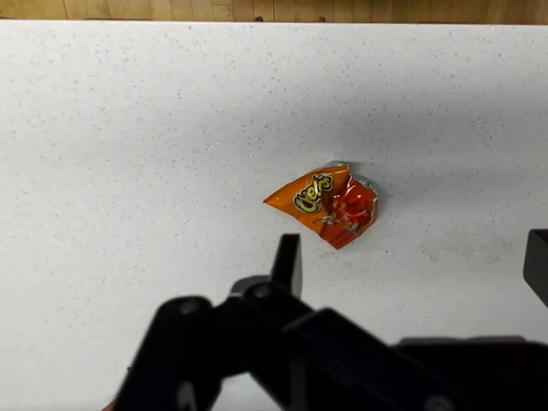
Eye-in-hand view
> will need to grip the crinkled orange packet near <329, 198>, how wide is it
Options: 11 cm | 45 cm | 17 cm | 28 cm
11 cm
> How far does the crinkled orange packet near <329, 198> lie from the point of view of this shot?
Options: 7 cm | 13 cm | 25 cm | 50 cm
50 cm
